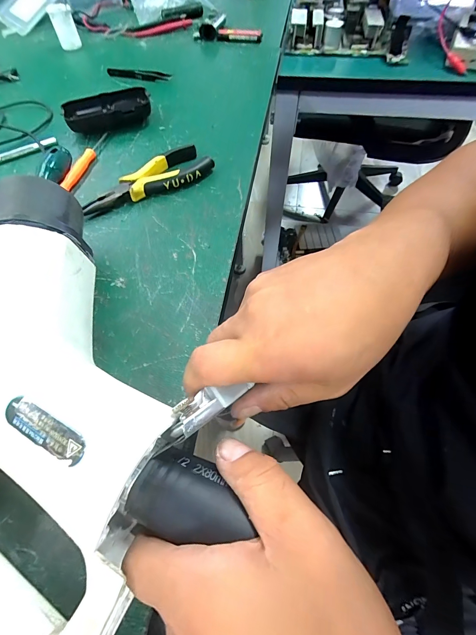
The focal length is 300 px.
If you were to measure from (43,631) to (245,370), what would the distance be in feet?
0.470

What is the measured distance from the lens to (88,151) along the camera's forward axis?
35.4 cm

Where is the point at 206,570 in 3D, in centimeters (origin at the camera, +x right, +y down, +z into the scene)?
(-1.2, 9.3, 11.1)

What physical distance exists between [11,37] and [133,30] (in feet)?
0.828

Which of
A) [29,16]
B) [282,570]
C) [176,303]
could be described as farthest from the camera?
[29,16]

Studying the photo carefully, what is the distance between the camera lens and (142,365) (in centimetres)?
22.4

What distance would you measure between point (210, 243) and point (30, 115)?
382 mm

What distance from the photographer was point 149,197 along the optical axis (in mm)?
321

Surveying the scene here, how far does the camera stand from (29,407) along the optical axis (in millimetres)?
143

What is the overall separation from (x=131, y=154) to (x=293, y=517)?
0.403 meters

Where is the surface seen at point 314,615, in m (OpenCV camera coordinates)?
(0.025, 0.098, 0.100)

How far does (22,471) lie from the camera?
0.476 ft

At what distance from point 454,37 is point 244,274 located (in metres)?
0.909

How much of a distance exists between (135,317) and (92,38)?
659 millimetres

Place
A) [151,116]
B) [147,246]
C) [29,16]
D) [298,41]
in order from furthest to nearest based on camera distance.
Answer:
[29,16]
[298,41]
[151,116]
[147,246]

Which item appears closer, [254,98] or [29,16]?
[254,98]

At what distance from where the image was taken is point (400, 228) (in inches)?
6.78

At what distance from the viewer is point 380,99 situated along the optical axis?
0.498 m

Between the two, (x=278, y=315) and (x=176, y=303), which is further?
(x=176, y=303)

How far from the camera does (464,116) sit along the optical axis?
20.06 inches

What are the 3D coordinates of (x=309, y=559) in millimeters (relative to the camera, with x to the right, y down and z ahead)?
(26, 89, 112)

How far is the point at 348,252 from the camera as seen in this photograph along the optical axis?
16.4 centimetres

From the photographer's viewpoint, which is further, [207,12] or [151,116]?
[207,12]
